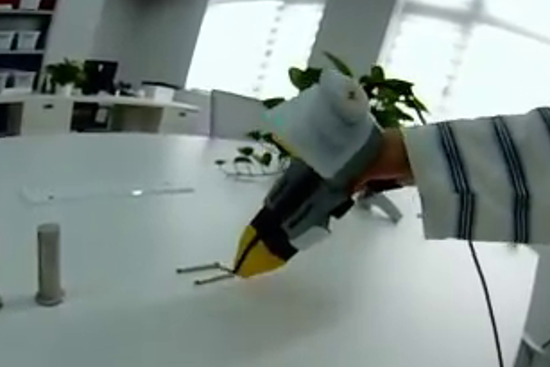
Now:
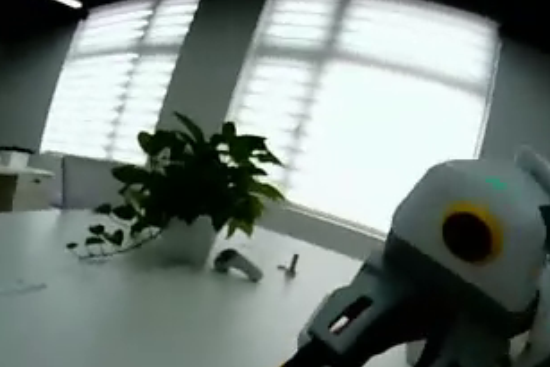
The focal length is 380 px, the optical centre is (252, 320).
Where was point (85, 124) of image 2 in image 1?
[232, 64]
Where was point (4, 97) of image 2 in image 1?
[147, 36]
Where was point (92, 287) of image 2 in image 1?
[239, 197]
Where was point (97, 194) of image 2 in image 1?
[246, 127]
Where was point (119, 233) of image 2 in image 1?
[267, 156]
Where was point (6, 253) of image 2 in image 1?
[154, 163]
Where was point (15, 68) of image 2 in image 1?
[156, 10]
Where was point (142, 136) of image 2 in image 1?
[293, 72]
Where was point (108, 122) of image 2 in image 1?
[256, 65]
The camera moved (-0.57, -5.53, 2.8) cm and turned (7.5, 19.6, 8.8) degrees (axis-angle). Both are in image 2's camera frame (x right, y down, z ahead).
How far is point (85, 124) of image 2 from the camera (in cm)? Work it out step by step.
Match in image 1: (232, 64)
Lens distortion: too large to triangulate
Depth by eye ≈ 316.0 cm
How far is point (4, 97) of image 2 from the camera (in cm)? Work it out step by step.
Match in image 1: (147, 36)
Lens distortion: too large to triangulate
Depth by eye ≈ 362.6 cm
